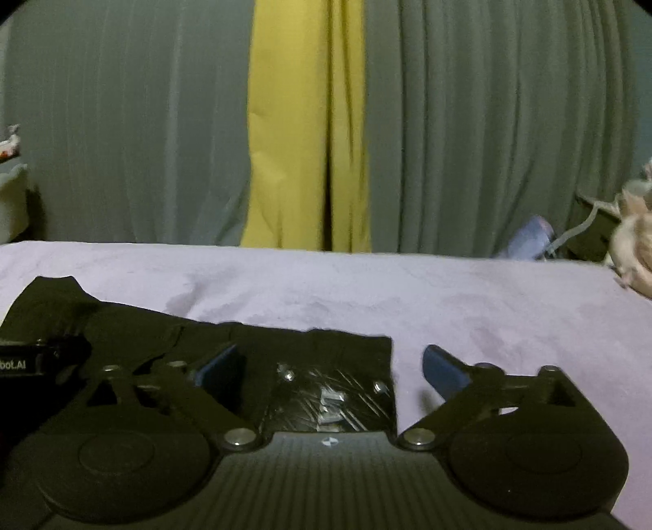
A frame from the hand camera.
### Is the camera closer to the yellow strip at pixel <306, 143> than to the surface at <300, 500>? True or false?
false

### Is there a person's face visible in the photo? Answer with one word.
No

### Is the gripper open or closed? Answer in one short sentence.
The gripper is open, with its two fingers apart.

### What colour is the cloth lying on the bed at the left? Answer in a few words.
Black or very dark

